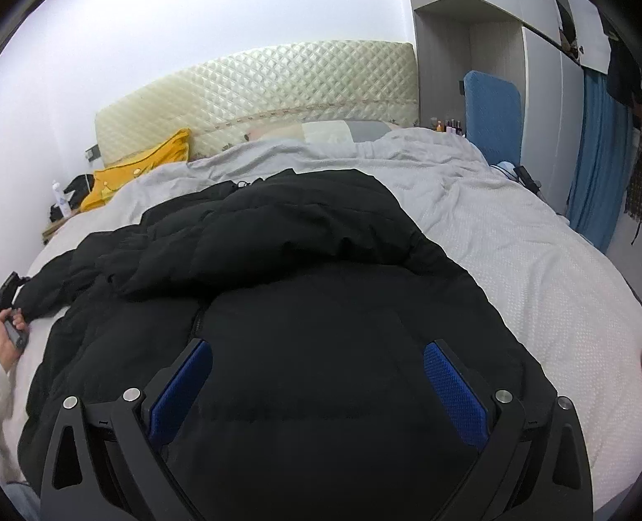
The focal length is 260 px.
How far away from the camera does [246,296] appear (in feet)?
0.83

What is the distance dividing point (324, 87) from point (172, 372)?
1259 millimetres

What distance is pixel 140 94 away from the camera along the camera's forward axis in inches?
32.97

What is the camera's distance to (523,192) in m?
0.50

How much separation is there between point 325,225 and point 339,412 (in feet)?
0.60

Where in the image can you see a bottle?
(60, 198)

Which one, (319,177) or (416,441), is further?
(319,177)

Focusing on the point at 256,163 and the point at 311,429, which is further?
the point at 256,163

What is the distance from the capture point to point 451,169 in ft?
1.97

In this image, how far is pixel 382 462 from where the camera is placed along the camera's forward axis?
0.11m

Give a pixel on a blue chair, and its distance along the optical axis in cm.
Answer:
[492,111], 74.1 cm

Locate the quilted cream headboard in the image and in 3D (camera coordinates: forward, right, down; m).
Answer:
[255,90], at (0.974, -0.299, -0.793)

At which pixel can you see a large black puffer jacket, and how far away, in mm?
[301,256], 267 mm

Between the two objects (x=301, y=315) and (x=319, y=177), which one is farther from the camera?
(x=319, y=177)

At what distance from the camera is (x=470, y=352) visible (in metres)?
0.17

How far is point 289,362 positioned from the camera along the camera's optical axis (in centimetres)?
18.1

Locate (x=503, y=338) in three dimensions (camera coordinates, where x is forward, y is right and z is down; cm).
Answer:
(17.5, 16.1, 6.7)

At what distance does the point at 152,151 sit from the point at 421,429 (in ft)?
4.42

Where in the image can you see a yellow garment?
[143, 169]

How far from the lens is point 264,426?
0.14 metres

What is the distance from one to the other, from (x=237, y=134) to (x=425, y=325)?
46.68 inches

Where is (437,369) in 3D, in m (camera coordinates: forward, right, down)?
(0.096, 0.051, 0.047)
